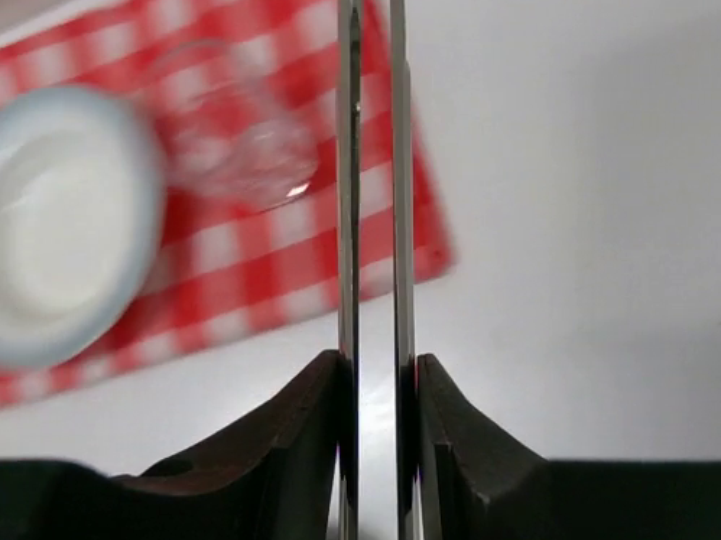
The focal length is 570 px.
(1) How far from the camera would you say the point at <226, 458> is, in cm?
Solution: 8.0 cm
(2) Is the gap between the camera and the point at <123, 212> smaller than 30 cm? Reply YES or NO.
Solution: NO
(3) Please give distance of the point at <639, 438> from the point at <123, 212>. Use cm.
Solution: 35.8 cm
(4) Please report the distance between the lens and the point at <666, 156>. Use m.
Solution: 0.307 m
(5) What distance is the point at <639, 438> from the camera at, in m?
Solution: 0.290 m
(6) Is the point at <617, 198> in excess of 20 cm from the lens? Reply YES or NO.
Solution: YES
